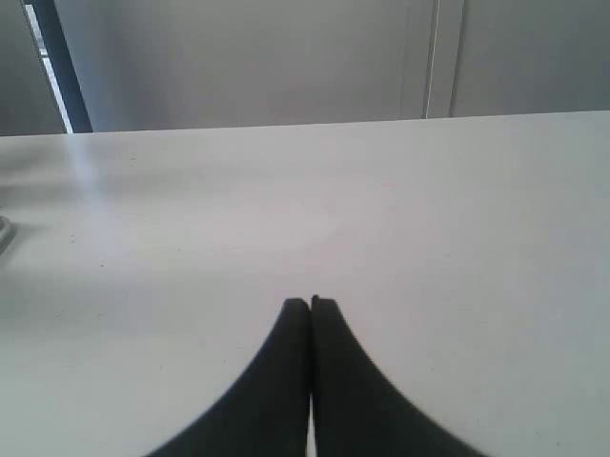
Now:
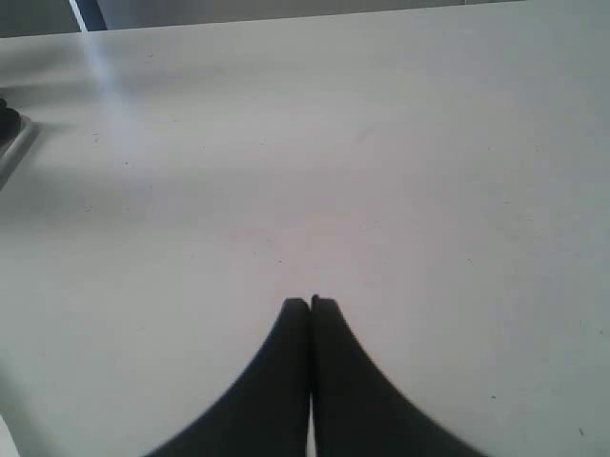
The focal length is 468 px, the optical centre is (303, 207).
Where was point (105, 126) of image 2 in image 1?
[84, 227]
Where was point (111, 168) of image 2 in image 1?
[87, 269]
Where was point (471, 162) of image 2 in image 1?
[431, 267]
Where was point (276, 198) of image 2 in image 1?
[248, 301]
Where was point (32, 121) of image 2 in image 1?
[11, 221]
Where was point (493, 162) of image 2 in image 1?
[451, 267]
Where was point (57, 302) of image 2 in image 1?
[22, 413]
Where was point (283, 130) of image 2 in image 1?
[257, 233]
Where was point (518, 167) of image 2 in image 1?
[475, 272]
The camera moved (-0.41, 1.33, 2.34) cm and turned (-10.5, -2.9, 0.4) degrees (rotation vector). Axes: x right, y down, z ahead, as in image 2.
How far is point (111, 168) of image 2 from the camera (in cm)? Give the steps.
In image 1: (87, 269)
Lens distortion: small
Corrected for the turn = (87, 269) rotated by (10.5, 2.9, -0.4) degrees = (117, 184)
Shift in y = 184 - 168 = 16 px
Pixels from centre = 184 - 207 = -23 px
Depth = (focal length · move down - pixels from centre · move ahead) / shift = (468 · 1.33 - (-23) · 2.34) / 16 = (622.44 - (-53.82)) / 16 = 676.26 / 16 = 42.3 cm
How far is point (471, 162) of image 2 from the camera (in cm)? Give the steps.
In image 1: (431, 267)
Lens distortion: small
Corrected for the turn = (431, 267) rotated by (10.5, 2.9, -0.4) degrees = (456, 180)
Shift in y = 180 - 162 = 18 px
Pixels from centre = 180 - 207 = -27 px
Depth = (focal length · move down - pixels from centre · move ahead) / shift = (468 · 1.33 - (-27) · 2.34) / 18 = (622.44 - (-63.18)) / 18 = 685.62 / 18 = 38.1 cm
